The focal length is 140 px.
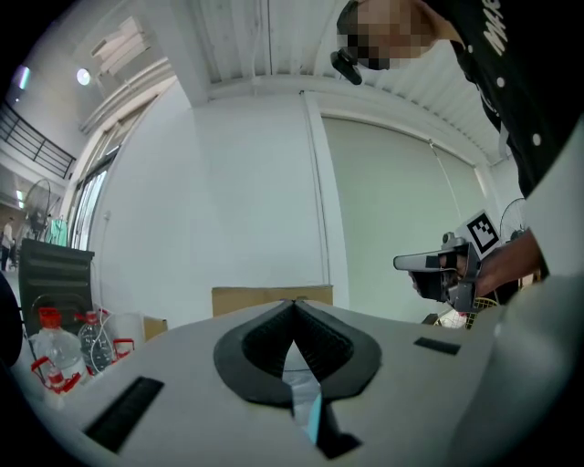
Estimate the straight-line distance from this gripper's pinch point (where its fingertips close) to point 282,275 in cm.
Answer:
59.9

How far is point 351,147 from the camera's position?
110.2 centimetres

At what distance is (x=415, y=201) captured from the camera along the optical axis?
3.351 feet

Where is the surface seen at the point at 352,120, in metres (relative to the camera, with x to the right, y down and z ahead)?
(0.648, -1.215, 1.211)

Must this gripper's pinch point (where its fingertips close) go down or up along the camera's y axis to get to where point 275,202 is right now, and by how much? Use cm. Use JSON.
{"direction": "up", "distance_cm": 21.3}

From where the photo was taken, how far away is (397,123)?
1.236m

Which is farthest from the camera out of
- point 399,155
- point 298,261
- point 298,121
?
point 399,155

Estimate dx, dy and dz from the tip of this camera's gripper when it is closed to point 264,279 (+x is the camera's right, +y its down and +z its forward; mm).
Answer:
(-158, 195, 562)

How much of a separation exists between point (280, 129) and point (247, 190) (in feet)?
1.873

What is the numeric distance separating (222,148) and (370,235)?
1237 mm

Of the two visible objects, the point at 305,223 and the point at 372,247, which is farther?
the point at 372,247

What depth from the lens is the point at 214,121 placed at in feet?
3.003

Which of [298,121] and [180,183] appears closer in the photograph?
[180,183]

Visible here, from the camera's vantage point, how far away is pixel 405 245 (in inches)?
35.86

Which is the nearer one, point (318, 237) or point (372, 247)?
point (318, 237)

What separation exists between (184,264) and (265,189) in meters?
0.648

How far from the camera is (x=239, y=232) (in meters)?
0.721

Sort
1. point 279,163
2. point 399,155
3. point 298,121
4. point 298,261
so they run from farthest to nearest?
point 399,155, point 298,121, point 279,163, point 298,261

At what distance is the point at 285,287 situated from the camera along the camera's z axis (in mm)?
663

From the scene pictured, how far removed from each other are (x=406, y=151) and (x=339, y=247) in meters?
1.503

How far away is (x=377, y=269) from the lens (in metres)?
0.856

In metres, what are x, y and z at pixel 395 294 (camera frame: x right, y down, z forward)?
(0.743, 0.462, 0.821)

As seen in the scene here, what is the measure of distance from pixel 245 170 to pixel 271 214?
35.3cm

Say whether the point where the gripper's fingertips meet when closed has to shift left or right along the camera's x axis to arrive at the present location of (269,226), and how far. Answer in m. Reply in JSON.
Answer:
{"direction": "left", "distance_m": 0.137}

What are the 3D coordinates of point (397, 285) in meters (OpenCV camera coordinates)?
(0.763, 0.399, 0.837)

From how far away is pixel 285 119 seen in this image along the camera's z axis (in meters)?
0.932

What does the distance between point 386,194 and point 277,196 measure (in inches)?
35.35
